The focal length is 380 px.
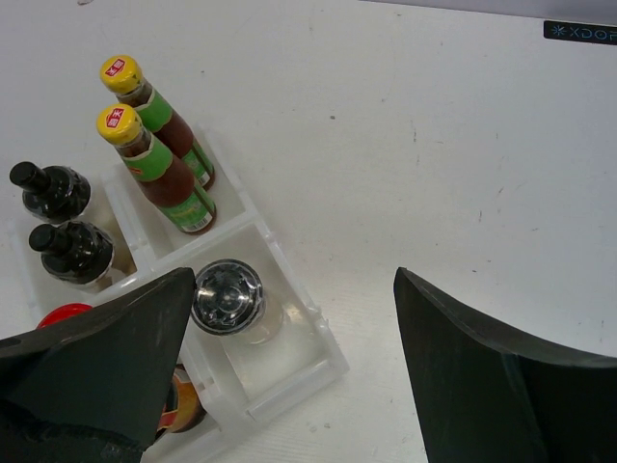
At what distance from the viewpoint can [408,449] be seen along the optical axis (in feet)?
1.24

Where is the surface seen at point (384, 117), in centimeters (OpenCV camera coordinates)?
(10.1, -16.1, 50.6)

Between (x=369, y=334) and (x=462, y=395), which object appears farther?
(x=369, y=334)

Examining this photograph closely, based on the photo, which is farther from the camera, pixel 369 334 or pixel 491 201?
pixel 491 201

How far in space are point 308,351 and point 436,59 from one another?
435 millimetres

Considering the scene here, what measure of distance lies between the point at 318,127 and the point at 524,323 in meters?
0.34

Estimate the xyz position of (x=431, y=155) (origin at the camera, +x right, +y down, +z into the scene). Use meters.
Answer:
(0.158, -0.105, 0.484)

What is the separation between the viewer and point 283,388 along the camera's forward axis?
0.36 meters

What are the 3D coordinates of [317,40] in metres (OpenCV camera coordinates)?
(0.013, -0.292, 0.556)

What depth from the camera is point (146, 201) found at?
0.45 metres

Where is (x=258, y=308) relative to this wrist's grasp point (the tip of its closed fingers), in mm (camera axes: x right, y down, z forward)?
(-34, 40, 153)

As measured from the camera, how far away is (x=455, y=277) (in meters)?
0.43

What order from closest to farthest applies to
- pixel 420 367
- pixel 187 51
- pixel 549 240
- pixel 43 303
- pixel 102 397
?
pixel 102 397
pixel 420 367
pixel 43 303
pixel 549 240
pixel 187 51

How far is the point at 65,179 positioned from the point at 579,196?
577 millimetres

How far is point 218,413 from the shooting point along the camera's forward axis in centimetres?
33.9

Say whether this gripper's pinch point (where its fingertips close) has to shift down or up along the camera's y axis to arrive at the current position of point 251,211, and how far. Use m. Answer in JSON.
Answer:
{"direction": "up", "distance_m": 0.043}

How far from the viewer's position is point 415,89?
0.52 meters

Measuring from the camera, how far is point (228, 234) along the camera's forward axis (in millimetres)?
382

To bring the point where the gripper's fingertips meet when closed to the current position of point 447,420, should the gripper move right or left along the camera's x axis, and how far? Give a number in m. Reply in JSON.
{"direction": "right", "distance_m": 0.042}

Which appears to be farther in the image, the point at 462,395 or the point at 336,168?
the point at 336,168

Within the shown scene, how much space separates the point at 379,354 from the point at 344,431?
8.6cm

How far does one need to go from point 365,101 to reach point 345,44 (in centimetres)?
10.5

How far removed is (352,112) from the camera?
0.51 m

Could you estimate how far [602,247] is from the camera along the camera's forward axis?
1.419 ft

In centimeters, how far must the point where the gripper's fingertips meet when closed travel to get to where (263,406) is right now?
26.0

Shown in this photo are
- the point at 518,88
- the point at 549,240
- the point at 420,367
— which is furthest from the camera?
the point at 518,88

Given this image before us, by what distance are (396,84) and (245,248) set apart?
12.30 inches
